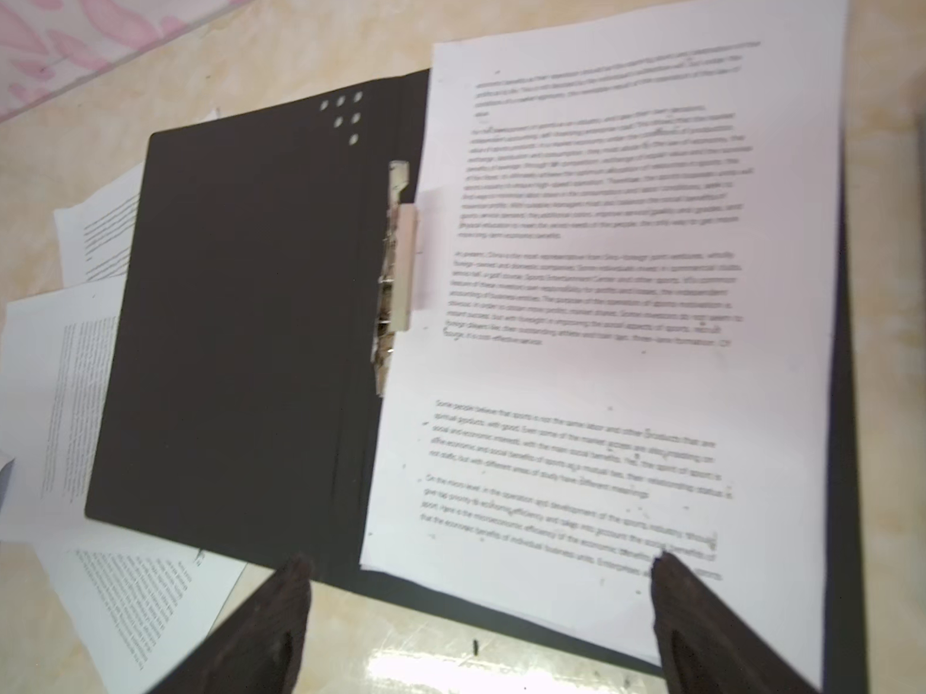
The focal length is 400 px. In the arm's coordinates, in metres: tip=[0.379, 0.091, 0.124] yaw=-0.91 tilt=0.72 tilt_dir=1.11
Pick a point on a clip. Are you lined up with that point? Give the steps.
Clip: pixel (402, 264)
Going straight down, the gripper lands at: (553, 497)
Gap right in the image ≈ -0.073 m
Gap up in the image ≈ 0.114 m
Image right, in the arm's axes = (cos(yaw), sin(yaw)) = (cos(-0.91), sin(-0.91)) = (0.614, -0.790)
Image up, in the arm's axes = (-sin(yaw), cos(yaw)) = (0.790, 0.614)
Move = gap right × image right + gap up × image up = -0.073 × (0.614, -0.790) + 0.114 × (0.790, 0.614) = (0.045, 0.128) m
Target = tip + move = (0.379, 0.091) + (0.045, 0.128) = (0.424, 0.219) m
Distance to move = √(0.045² + 0.128²) = 0.136 m
Lined up (within 0.02 m)? 0.136 ≥ 0.02, so no
